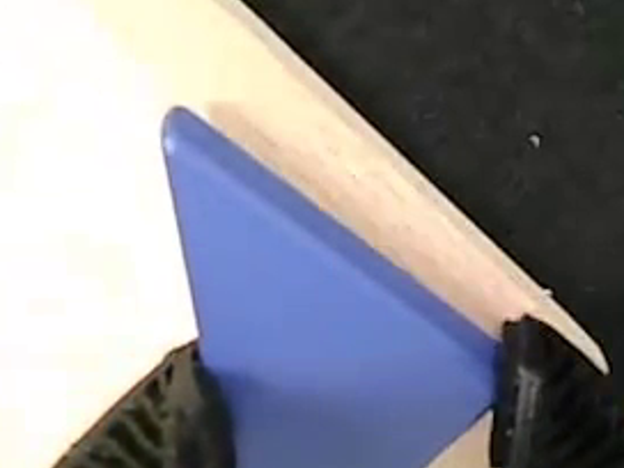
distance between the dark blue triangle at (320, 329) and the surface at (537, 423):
1.1 in
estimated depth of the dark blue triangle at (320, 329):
4.8 in
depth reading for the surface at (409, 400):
5.0 in
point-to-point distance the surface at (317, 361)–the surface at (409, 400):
0.5 in
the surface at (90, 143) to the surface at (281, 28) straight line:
1.1 in
